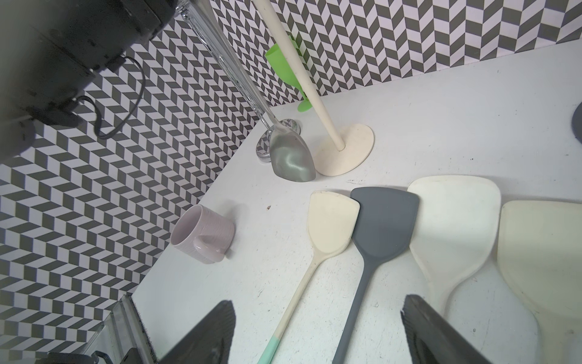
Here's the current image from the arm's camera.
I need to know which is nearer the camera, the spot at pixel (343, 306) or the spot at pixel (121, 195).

The spot at pixel (343, 306), by the look of it.

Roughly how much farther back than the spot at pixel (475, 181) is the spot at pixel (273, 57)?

Estimated 29.4 centimetres.

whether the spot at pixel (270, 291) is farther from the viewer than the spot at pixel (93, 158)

No.

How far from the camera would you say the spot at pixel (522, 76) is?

The spot at pixel (522, 76) sits about 33.2 centimetres away.

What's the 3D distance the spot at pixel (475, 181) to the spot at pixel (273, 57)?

My estimate is 51.6 centimetres.

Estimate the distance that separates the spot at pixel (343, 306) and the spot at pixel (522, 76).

Around 44.4 centimetres, point to point.

